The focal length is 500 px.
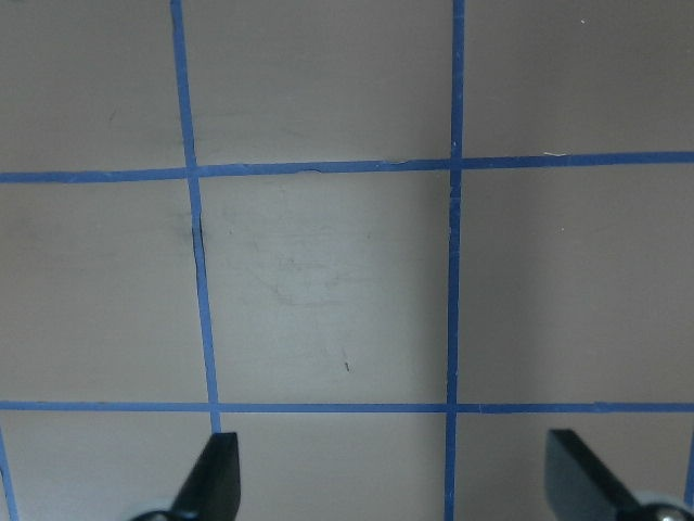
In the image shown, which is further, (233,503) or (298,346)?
(298,346)

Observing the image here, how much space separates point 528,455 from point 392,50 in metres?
0.408

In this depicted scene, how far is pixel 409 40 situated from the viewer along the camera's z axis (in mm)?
426

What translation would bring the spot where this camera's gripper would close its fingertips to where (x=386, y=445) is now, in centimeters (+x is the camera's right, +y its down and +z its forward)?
(2.4, 13.0, 34.9)

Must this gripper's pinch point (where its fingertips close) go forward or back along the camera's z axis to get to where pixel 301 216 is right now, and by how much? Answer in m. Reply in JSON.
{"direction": "forward", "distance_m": 0.303}

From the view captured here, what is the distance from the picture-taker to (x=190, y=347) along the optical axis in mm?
498

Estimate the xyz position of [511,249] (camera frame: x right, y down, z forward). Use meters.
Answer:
(0.146, -0.010, 0.459)

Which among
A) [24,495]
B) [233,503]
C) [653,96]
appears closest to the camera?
[233,503]

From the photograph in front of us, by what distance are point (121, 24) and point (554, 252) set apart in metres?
0.434

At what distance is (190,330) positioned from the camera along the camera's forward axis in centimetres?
49.4

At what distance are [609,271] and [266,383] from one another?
34.4 cm

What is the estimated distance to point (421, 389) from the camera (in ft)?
1.619

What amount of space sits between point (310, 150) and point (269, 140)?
0.038 metres

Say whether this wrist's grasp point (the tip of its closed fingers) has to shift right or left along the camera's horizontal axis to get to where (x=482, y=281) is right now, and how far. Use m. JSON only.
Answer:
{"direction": "right", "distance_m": 0.109}

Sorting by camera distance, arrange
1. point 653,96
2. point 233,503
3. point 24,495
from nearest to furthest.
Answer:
point 233,503
point 653,96
point 24,495

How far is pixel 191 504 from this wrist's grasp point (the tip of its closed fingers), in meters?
0.069

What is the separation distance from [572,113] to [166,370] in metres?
0.451

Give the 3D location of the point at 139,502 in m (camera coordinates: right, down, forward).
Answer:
(-0.229, 0.262, 0.540)

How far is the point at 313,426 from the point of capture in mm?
509

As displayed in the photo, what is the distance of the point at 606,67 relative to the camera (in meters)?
0.422

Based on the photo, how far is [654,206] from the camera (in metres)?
0.444

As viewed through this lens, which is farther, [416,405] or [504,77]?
[416,405]

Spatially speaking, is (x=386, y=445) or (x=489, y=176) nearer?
(x=489, y=176)

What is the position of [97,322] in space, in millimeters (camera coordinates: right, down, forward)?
(-253, 63, 498)

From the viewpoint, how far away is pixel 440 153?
17.49 inches

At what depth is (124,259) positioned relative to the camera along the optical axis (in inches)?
18.98

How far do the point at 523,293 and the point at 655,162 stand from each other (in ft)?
0.524
